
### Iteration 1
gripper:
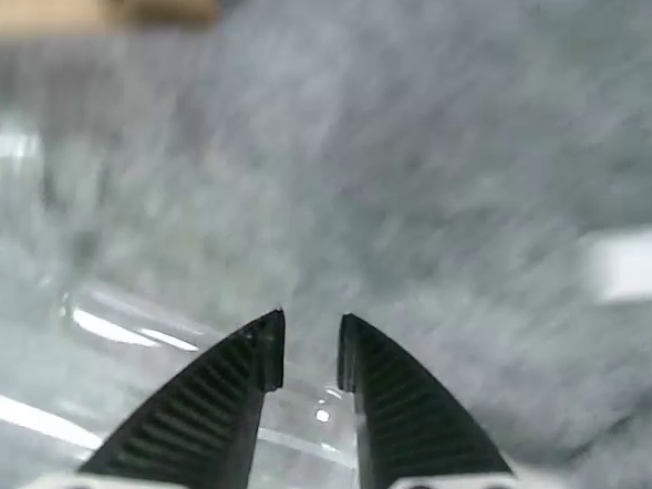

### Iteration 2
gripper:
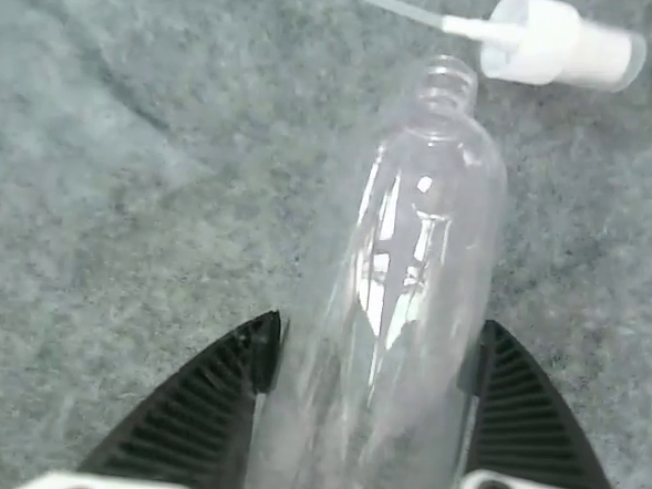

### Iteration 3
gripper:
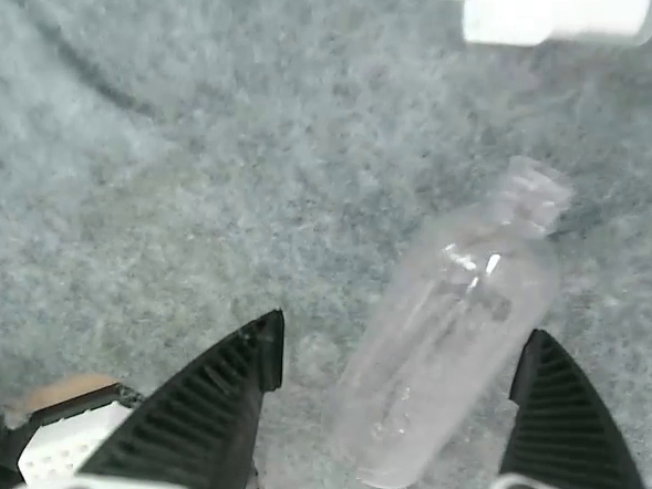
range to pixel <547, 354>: 11.5cm
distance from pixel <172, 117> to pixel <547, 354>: 12.5cm
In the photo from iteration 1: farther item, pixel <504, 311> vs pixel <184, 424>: Pixel <504, 311>
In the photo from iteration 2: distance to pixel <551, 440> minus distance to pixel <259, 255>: -7.2cm
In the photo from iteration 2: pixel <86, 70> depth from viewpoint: 14.8cm
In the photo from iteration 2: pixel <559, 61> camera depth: 14.9cm
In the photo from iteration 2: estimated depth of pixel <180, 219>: 15.5cm
